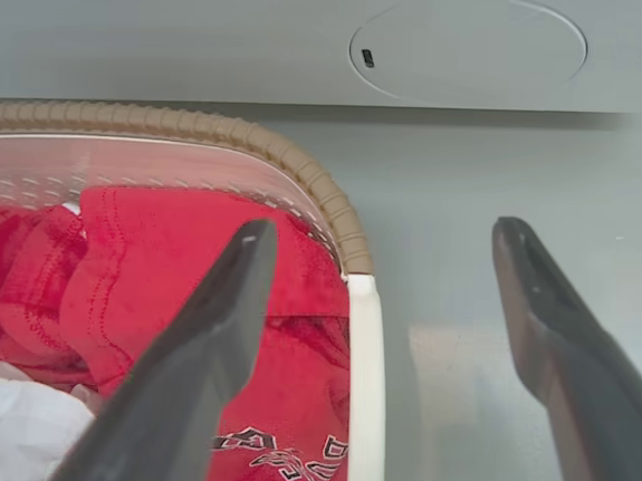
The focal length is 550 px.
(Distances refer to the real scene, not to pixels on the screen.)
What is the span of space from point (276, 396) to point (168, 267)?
0.066 metres

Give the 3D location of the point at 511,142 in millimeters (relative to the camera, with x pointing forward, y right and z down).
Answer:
(326, 118, -61)

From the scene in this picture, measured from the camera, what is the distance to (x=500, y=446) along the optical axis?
29.1 cm

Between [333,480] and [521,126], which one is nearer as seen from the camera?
[333,480]

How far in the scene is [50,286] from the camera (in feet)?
0.777

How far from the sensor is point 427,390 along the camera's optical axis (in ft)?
1.003

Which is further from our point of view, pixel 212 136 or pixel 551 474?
pixel 551 474

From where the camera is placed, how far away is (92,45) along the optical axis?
27.8 cm

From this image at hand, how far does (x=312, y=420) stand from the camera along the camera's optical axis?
193mm

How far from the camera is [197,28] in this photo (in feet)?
0.823

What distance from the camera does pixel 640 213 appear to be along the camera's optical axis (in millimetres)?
296

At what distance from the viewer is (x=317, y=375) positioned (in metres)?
0.193

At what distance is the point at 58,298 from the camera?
235 millimetres

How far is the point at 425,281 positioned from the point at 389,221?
4.4 cm

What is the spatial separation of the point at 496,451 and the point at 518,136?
18.5 cm

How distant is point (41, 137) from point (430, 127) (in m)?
0.211

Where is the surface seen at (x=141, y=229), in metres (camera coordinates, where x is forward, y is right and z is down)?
(0.227, -0.069, -0.005)

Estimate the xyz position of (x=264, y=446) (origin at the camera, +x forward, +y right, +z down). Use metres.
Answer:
(0.204, -0.020, 0.074)

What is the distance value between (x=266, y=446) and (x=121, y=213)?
4.22 inches

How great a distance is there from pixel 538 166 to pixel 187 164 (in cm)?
20.8

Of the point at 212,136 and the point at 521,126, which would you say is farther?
the point at 521,126
